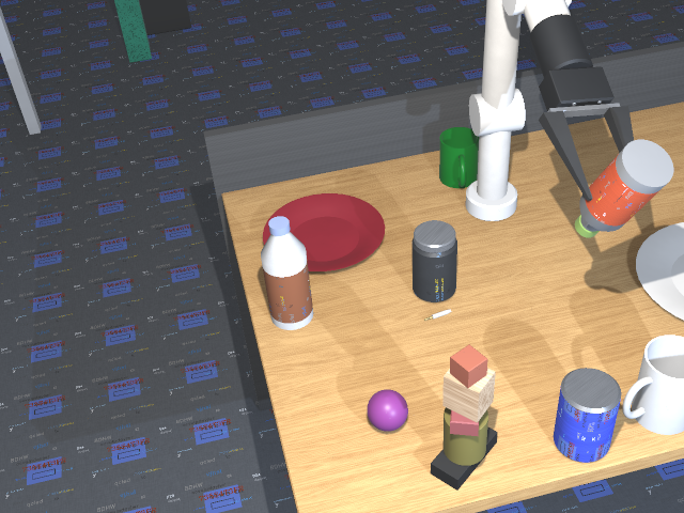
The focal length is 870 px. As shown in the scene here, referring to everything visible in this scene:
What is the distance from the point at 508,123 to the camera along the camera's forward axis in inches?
55.25

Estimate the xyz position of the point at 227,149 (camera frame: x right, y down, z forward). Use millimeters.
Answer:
(-210, -196, 1582)

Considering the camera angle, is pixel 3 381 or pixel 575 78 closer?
pixel 575 78

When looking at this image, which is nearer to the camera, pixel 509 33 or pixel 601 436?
pixel 601 436

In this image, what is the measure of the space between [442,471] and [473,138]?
27.36 inches

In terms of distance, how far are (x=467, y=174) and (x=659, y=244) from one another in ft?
1.172

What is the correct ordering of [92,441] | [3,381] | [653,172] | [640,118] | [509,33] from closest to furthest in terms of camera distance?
1. [653,172]
2. [509,33]
3. [640,118]
4. [92,441]
5. [3,381]

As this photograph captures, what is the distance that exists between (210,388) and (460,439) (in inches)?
45.19

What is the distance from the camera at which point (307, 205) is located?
1.570 metres

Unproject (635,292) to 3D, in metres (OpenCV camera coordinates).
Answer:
(0.464, 0.057, 1.370)

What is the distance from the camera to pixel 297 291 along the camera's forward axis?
4.292ft

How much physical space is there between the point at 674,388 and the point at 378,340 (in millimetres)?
432

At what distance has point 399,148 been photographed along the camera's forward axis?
65.92 inches

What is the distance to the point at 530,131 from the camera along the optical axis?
172.8 centimetres

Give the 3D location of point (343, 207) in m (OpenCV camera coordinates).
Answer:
(0.003, -0.088, 1.563)

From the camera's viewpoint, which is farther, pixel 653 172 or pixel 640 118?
pixel 640 118

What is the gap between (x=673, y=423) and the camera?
3.765 ft

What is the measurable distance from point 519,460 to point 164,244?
1.632 m

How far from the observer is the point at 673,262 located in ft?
4.625

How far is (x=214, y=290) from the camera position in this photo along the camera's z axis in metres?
2.394

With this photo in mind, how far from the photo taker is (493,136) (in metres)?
1.427

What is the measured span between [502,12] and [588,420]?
603 mm

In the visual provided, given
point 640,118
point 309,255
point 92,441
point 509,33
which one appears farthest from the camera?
point 92,441
